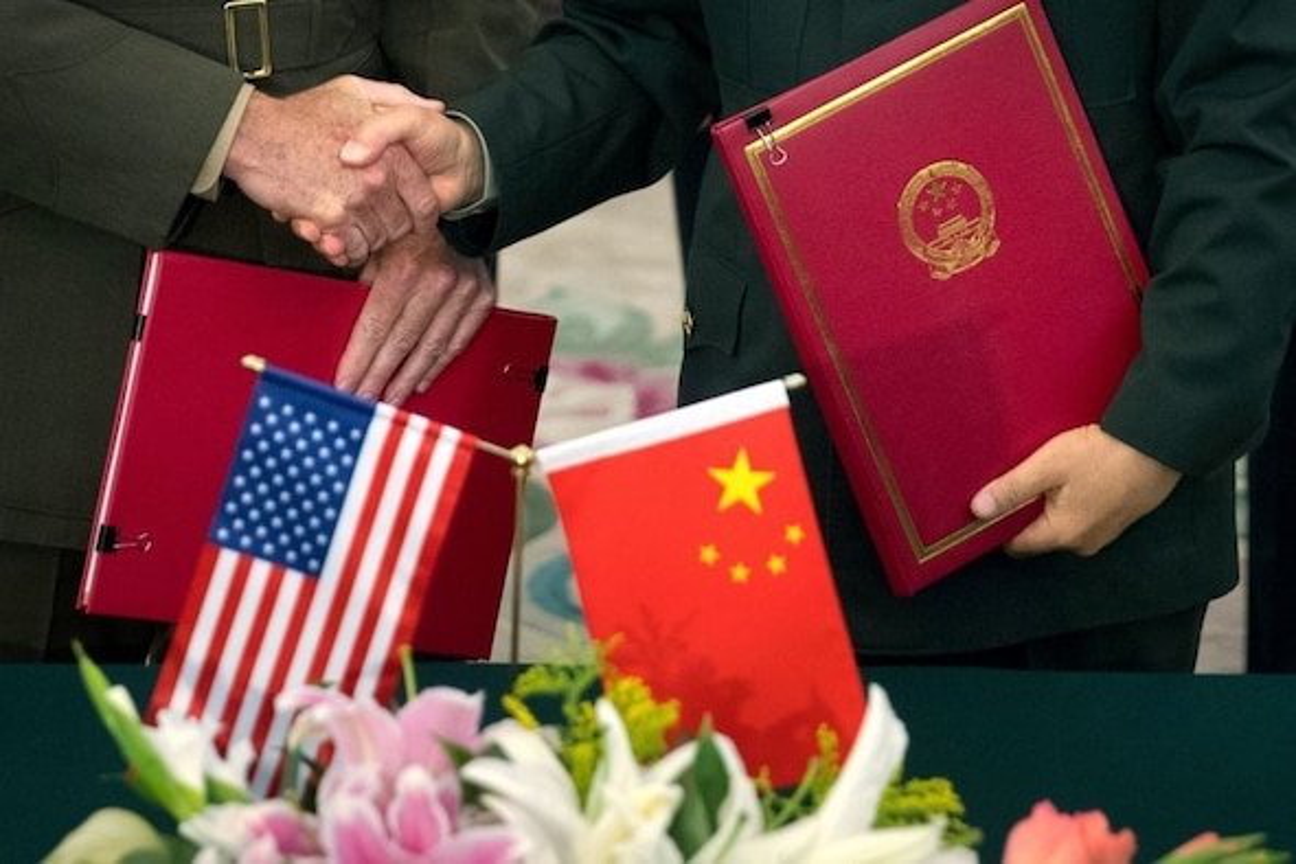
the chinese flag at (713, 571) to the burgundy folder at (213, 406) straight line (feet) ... 2
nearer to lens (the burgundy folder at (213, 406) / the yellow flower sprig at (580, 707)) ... yellow flower sprig
